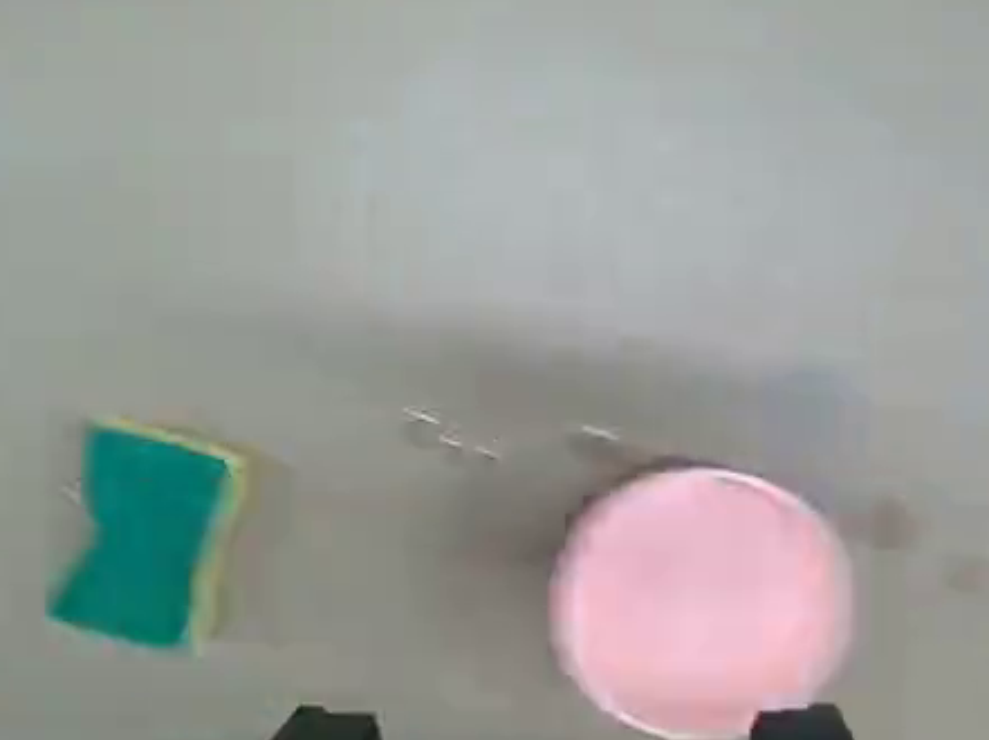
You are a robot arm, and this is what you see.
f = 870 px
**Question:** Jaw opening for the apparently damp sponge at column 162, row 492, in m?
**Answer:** Approximately 0.062 metres

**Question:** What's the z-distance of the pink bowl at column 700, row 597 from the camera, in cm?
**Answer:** Approximately 44.4 centimetres

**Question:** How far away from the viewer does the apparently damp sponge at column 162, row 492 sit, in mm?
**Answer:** Approximately 430 millimetres

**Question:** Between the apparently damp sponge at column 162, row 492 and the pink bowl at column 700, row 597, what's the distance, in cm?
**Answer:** Approximately 27.5 centimetres

